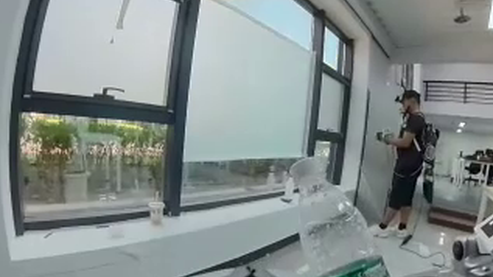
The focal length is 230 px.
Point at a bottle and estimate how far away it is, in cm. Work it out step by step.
Location: (336, 231)
Endpoints: (302, 247), (365, 219)
Size in the image = √((365 − 302)² + (247 − 219)²) = 69 px
Actual size ≈ 6.0 cm
Depth = focal length × actual size / size in the image = 230 × 6.0 / 69 = 20.0 cm
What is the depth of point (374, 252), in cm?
17.4
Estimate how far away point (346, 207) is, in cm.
19.2
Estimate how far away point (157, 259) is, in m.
1.19
